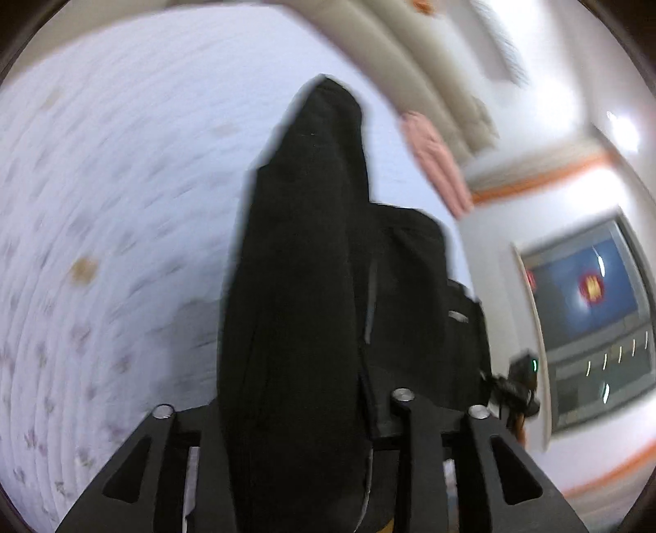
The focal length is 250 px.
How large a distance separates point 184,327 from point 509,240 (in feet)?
7.959

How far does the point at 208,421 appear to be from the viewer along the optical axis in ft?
0.213

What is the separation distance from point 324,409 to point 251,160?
275 millimetres

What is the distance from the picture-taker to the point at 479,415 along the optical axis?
6.2 centimetres

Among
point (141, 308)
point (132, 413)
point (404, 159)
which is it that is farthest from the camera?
point (404, 159)

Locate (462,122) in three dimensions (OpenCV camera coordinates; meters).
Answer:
(1.052, -1.204, 1.447)

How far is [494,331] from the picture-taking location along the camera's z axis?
1639 millimetres

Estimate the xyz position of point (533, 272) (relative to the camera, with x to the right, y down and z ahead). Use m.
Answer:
(1.767, -0.066, 1.609)

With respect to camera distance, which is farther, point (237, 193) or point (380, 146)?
point (380, 146)

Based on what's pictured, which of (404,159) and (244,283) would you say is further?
(404,159)

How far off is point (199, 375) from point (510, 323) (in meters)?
2.109

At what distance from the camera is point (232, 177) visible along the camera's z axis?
23.5 centimetres

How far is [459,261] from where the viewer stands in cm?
115.6

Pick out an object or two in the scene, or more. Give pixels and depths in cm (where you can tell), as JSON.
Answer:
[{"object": "pink cloth", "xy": [434, 164], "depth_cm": 122.6}, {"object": "beige padded headboard", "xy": [410, 61]}, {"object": "thick black fabric garment", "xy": [294, 267]}]

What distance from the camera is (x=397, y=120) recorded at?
1.407 m

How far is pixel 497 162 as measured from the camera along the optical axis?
1880mm

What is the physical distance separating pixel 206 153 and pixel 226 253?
11.3 centimetres

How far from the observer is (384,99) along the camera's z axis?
1.335 meters
